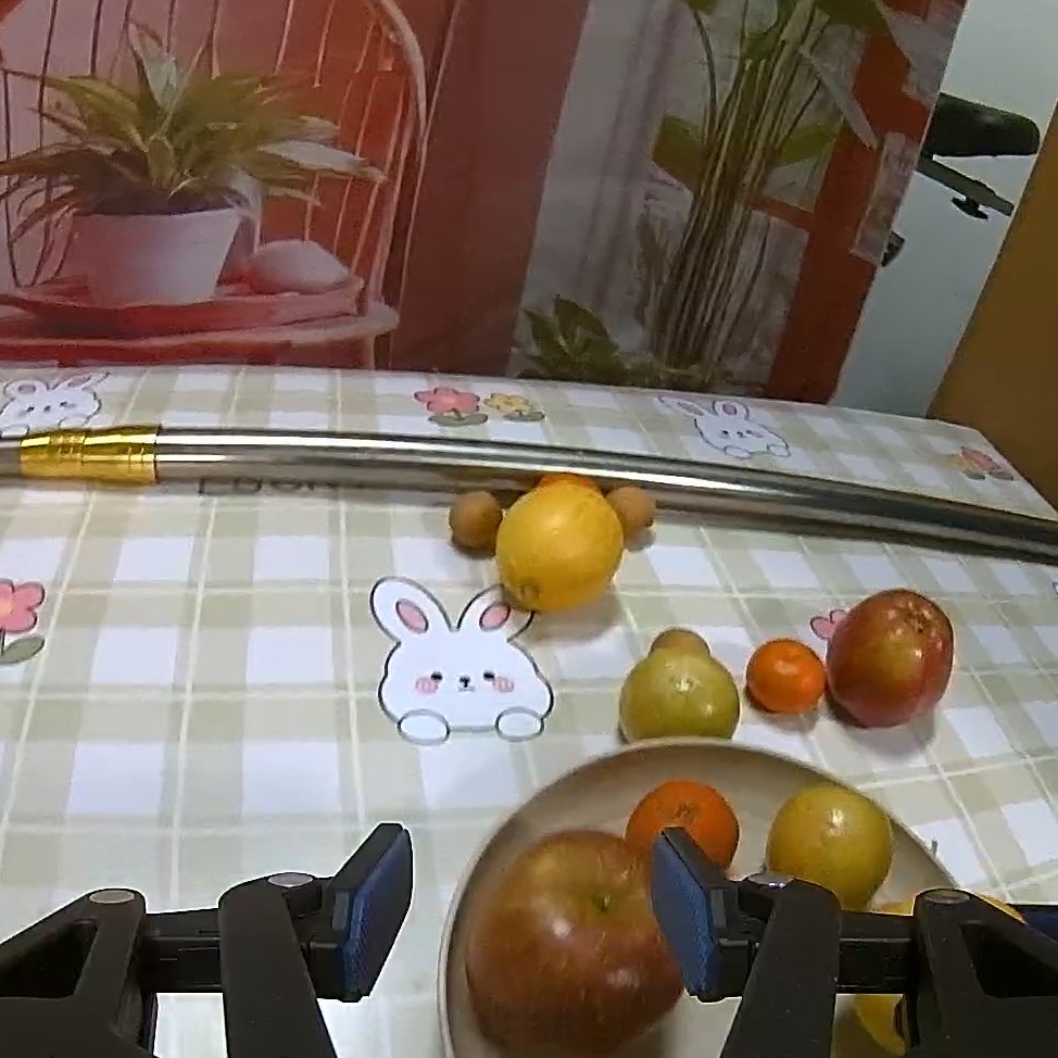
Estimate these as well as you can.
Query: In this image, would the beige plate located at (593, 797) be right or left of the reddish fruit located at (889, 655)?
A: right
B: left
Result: B
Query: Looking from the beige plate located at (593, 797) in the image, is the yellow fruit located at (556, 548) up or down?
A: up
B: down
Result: A
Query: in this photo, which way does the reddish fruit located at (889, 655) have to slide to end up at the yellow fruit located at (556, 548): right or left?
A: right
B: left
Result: B
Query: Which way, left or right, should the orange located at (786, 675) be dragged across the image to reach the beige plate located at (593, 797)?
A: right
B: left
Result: B
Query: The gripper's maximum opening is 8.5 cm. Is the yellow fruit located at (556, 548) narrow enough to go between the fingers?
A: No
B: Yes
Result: B
